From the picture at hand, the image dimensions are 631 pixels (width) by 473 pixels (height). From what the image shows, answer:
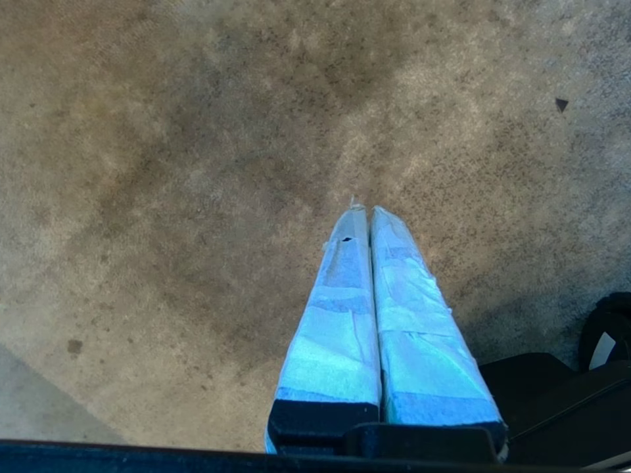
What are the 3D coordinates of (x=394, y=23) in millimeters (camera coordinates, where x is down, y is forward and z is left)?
(-200, 399, -74)

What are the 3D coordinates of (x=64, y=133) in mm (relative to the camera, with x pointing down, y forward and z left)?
(-109, 452, 263)

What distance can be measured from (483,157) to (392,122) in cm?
10.1

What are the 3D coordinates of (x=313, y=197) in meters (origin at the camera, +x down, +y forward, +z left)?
(-0.042, 0.460, 0.002)

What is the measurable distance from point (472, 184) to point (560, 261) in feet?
0.456

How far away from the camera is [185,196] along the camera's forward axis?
18.40 inches

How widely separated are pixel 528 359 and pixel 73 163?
555mm

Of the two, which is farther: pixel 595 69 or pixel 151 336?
pixel 151 336

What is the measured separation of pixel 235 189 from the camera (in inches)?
18.18

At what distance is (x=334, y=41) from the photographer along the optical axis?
0.407m

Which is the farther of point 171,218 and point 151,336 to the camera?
point 151,336

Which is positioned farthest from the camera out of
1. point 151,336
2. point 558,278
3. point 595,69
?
point 151,336

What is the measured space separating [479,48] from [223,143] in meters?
0.268

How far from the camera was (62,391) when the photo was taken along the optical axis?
57.1cm

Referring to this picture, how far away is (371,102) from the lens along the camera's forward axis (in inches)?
16.69

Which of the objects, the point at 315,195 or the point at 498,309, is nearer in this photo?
the point at 315,195

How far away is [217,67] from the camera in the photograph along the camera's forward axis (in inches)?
16.56

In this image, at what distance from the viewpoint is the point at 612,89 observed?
40.6 centimetres

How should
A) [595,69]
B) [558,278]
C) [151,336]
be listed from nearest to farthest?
[595,69], [558,278], [151,336]

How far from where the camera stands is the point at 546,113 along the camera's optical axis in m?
0.417

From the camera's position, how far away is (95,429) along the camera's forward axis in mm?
592

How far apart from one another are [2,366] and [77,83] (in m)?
0.391

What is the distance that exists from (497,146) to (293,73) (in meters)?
0.219
